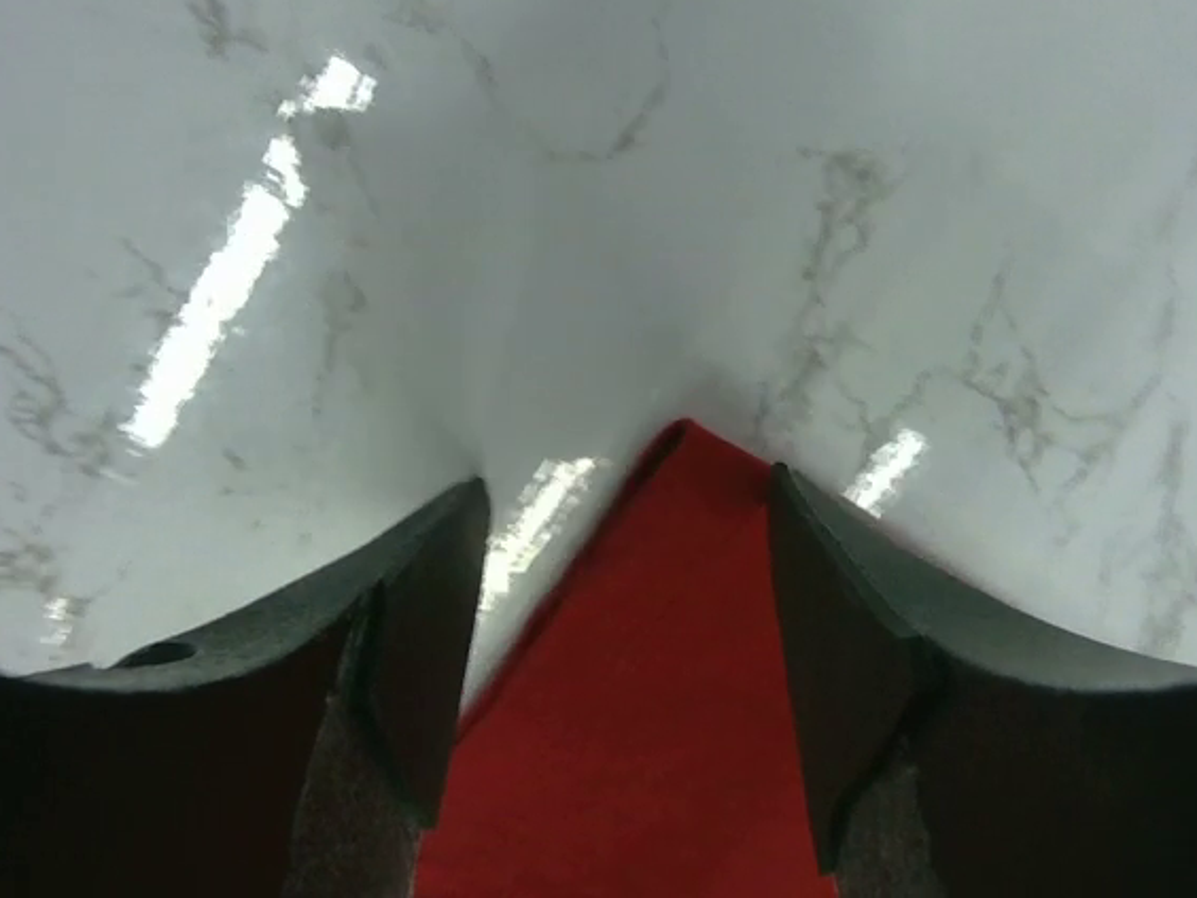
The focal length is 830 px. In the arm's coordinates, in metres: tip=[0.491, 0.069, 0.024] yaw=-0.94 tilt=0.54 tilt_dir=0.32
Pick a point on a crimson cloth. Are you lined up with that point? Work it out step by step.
Crimson cloth: pixel (625, 765)
Going straight down, the gripper lands at: (614, 479)
Offset right in the image ≈ 0.002 m
Offset up in the image ≈ -0.072 m
Image right, in the arm's axes = (cos(yaw), sin(yaw)) = (cos(-0.94), sin(-0.94)) = (0.590, -0.808)
Image up, in the arm's axes = (-sin(yaw), cos(yaw)) = (0.808, 0.590)
Move = offset right × image right + offset up × image up = 0.002 × (0.590, -0.808) + (-0.072) × (0.808, 0.590) = (-0.057, -0.044) m
Target = tip + move = (0.491, 0.069) + (-0.057, -0.044) = (0.434, 0.025) m
Length of the move = √((-0.057)² + (-0.044)²) = 0.072 m
Lined up (within 0.02 m)? 0.072 ≥ 0.02, so no
